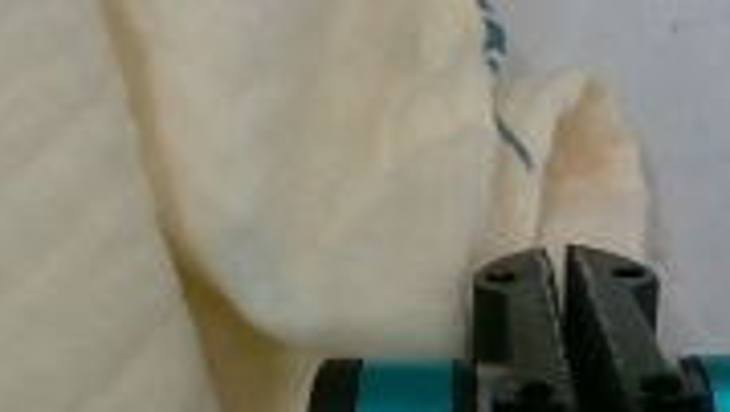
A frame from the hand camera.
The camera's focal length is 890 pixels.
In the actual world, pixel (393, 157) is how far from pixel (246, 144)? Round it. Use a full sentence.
From pixel (393, 157) to pixel (246, 144) it is 2 cm.

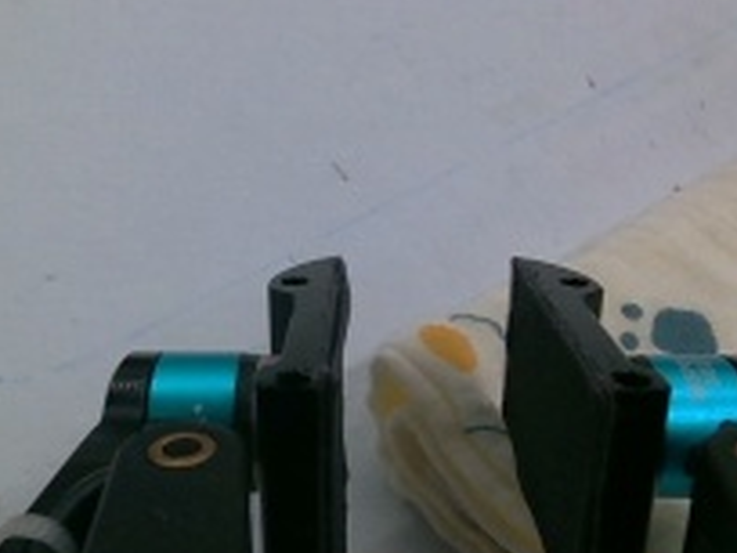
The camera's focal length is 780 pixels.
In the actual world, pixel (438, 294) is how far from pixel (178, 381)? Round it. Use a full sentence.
From pixel (438, 294) to pixel (178, 381) it is 7 cm.

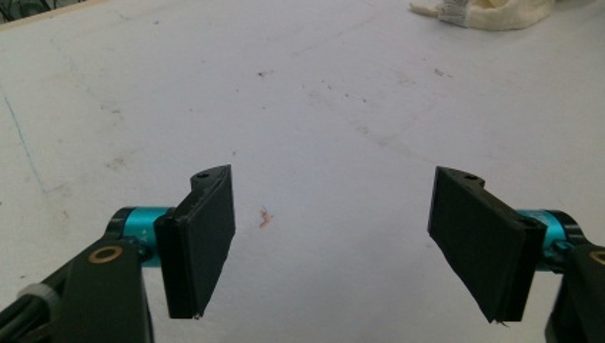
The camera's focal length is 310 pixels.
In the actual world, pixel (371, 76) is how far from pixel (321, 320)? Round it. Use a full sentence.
From pixel (371, 76) to pixel (321, 320) it is 20 cm.

